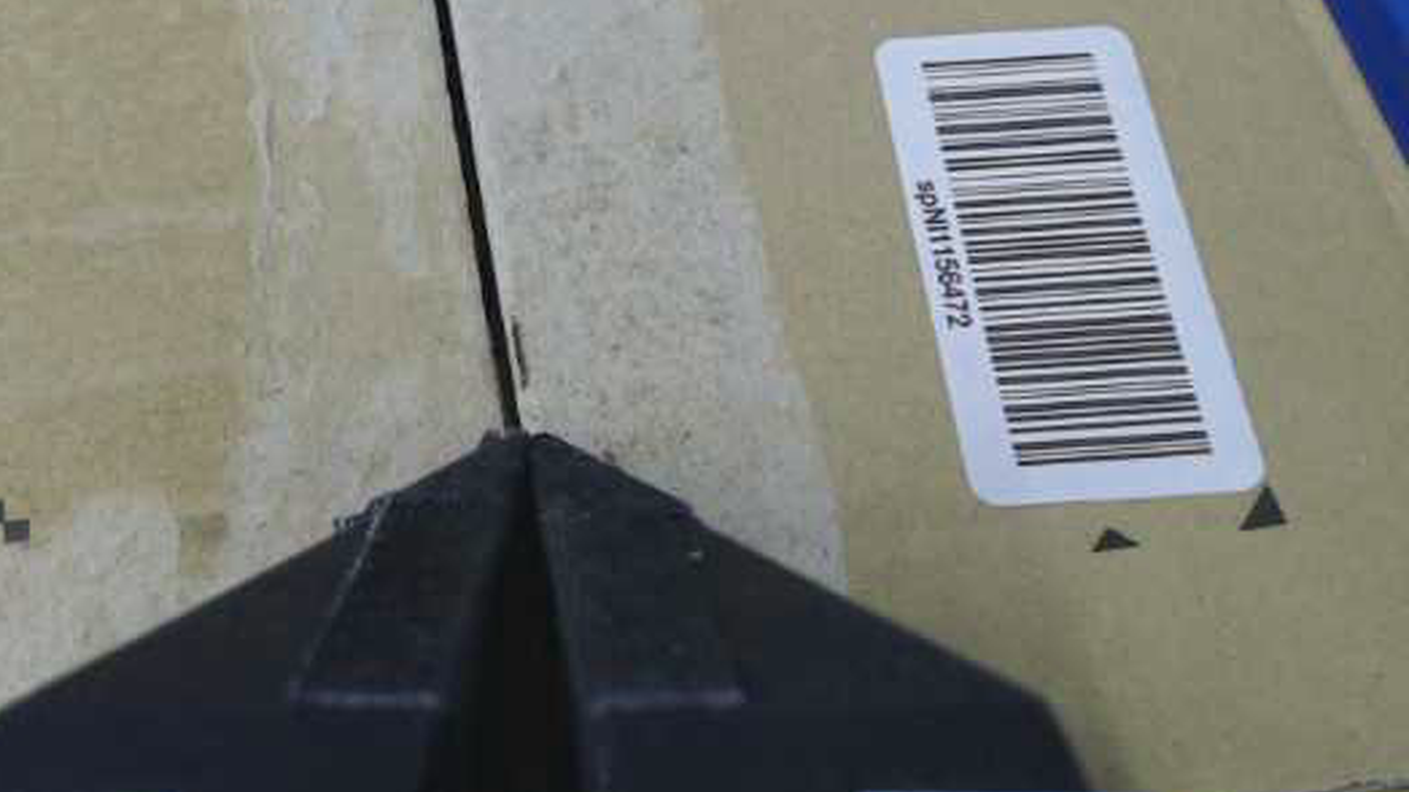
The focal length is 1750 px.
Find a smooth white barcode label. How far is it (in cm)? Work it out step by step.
Location: (1068, 257)
Edges: (931, 296), (1191, 238)
Apparent size = sqrt((1191 - 931)^2 + (296 - 238)^2) = 266 px
Real size: about 2.9 cm
Distance from the camera = focal length * real size / apparent size = 1750 * 2.9 / 266 = 19.1 cm
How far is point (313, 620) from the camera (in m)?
0.111
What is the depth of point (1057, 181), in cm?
18.6
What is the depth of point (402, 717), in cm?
9.8
